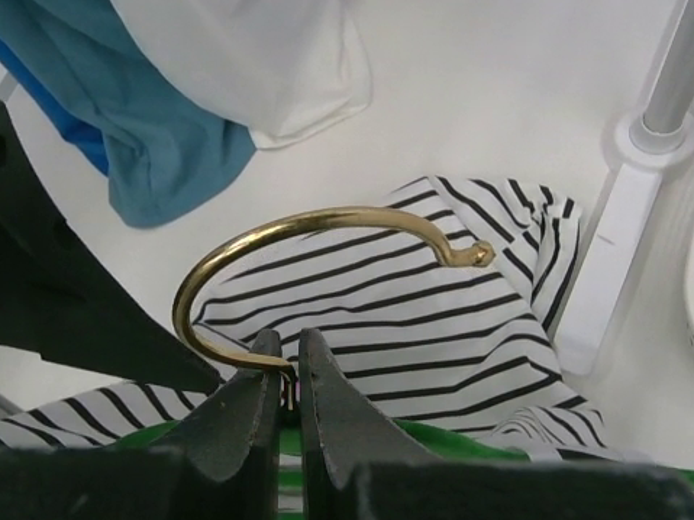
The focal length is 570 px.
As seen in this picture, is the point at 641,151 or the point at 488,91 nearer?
the point at 641,151

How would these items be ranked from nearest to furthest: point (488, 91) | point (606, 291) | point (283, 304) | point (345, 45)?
point (606, 291), point (283, 304), point (488, 91), point (345, 45)

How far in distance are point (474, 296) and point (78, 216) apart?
37.5cm

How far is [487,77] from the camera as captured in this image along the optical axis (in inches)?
19.65

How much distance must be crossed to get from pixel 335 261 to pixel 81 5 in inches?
10.57

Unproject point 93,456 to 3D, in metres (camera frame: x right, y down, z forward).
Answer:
(-0.015, 0.012, 0.033)

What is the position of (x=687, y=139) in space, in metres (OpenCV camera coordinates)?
(0.242, -0.086, 0.420)

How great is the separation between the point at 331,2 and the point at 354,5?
0.03 metres

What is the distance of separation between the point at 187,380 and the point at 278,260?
280 mm

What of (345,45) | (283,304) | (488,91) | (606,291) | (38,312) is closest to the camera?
(38,312)

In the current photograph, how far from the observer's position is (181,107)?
0.52 m

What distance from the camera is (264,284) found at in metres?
0.46

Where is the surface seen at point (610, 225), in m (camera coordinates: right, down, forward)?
(0.189, -0.025, 0.419)

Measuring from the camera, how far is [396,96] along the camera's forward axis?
1.671 feet

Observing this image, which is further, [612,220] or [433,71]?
[433,71]

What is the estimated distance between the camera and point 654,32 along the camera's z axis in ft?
1.59

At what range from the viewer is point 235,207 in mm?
503

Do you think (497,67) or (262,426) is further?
(497,67)

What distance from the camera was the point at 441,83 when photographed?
0.51m

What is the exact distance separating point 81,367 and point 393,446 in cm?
14.8

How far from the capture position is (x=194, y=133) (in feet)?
1.69

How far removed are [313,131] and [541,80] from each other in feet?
0.65

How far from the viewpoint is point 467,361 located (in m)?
0.40
